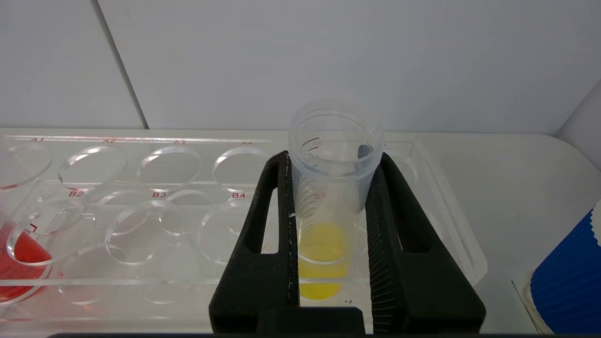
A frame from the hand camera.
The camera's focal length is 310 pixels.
1. please estimate depth for the rack at 160,140
roughly 271 millimetres
2. So how far away from us is the red tube at 19,249 in this picture?
roughly 139 millimetres
3. How far from the camera would you say the spot at 500,104 is?
roughly 278 millimetres
4. Along the optical axis, what's the offset from the spot at 70,242 to the spot at 455,31?
roughly 38 millimetres
